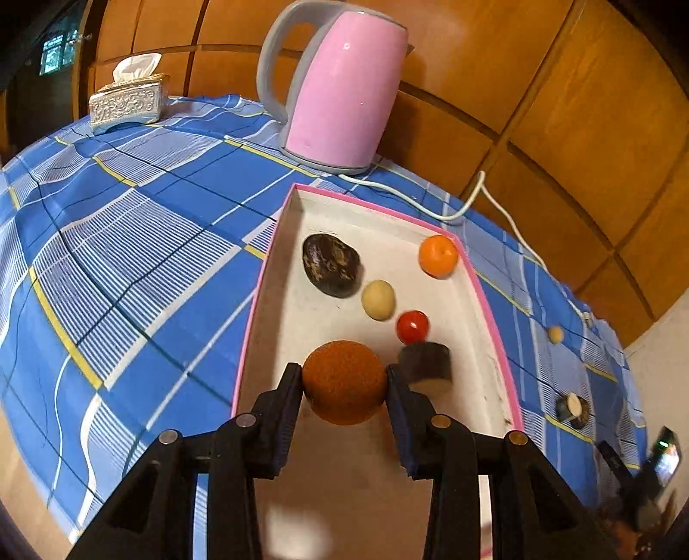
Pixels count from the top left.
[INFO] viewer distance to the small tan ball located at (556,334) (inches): 11.3
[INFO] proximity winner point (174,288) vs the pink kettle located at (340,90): point (174,288)
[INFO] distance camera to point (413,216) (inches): 12.6
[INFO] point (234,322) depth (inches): 6.3
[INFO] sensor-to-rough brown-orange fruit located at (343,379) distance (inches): 4.1
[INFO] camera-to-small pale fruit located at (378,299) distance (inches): 7.3
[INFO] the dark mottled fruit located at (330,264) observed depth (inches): 7.1
